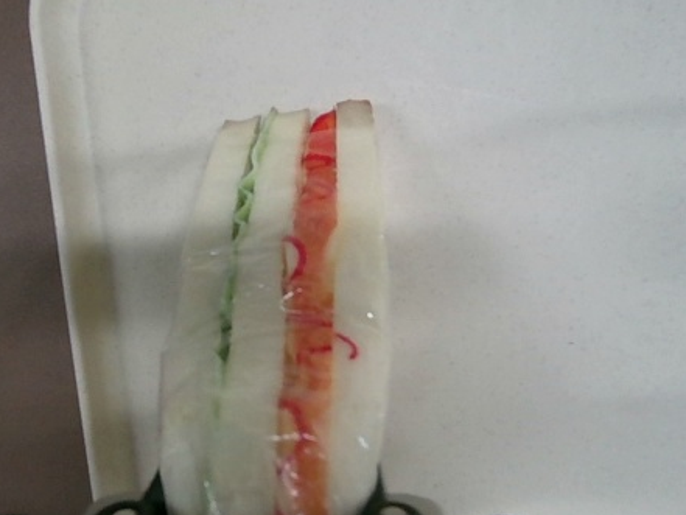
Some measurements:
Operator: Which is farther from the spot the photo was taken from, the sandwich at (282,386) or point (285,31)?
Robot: point (285,31)
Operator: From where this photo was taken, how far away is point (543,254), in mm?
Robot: 197 mm
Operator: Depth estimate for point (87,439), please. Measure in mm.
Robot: 200 mm
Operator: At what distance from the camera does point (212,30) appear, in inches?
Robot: 7.5 in
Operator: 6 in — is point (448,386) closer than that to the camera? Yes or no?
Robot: no
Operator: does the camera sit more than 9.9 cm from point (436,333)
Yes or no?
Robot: yes
